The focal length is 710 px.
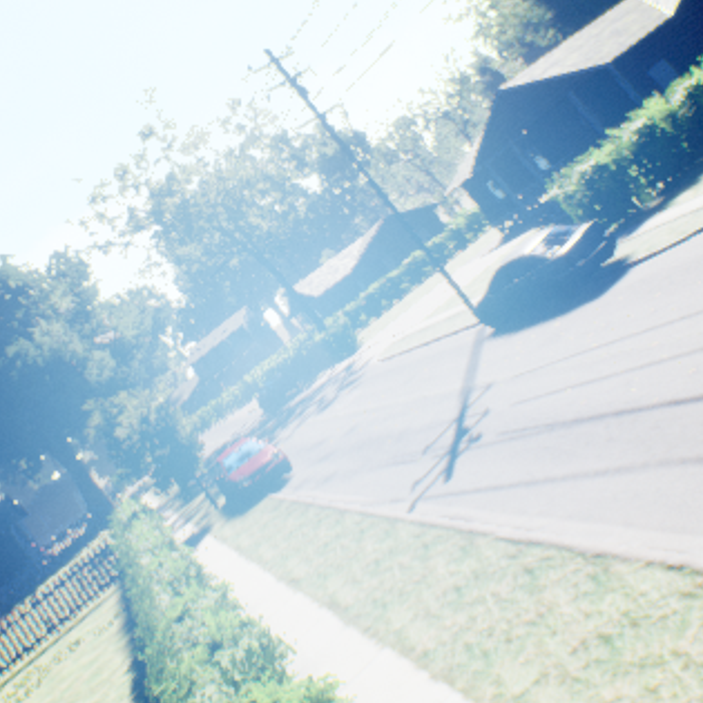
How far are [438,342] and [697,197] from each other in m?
10.4

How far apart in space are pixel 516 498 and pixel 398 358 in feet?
66.2

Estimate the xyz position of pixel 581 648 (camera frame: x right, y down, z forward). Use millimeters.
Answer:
(1849, 2406, 6897)

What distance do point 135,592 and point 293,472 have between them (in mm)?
11710

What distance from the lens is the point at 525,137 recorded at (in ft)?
139

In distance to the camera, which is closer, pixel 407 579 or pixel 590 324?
pixel 407 579

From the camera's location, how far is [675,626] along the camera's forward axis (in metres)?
6.41

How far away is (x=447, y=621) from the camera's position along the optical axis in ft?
28.7

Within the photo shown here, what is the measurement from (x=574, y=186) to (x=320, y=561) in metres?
15.2

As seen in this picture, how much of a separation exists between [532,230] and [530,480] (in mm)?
30753

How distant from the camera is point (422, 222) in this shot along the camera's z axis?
237ft

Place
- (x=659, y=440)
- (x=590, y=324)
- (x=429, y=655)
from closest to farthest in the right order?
1. (x=429, y=655)
2. (x=659, y=440)
3. (x=590, y=324)

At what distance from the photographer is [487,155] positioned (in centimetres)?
3801

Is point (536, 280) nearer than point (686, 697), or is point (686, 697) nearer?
point (686, 697)

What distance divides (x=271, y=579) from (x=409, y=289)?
49037 millimetres

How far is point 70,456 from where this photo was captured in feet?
229

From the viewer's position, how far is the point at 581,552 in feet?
27.0

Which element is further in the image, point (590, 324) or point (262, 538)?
point (262, 538)

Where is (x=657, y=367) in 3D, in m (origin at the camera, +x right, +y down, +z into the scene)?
(4.39, 0.10, 11.53)

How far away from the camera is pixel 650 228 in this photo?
19834mm

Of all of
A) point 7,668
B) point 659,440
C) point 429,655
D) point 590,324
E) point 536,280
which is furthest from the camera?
point 7,668

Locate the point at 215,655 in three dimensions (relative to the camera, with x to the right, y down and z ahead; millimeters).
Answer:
(-1338, 2774, 7141)

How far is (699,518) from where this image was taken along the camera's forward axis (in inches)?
301
